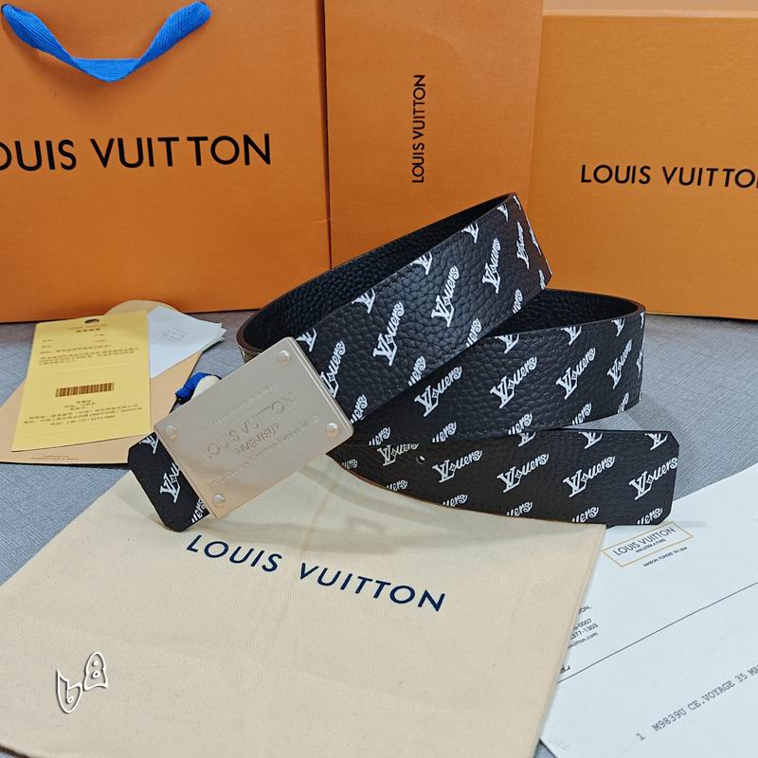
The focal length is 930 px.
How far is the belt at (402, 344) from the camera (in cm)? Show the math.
Edges: (128, 453), (680, 450)
True size ≈ 24.5 cm
Size in the image = √((680 - 128)² + (453 - 450)²) = 552 px
Depth = focal length × true size / size in the image = 930 × 24.5 / 552 = 41.3 cm
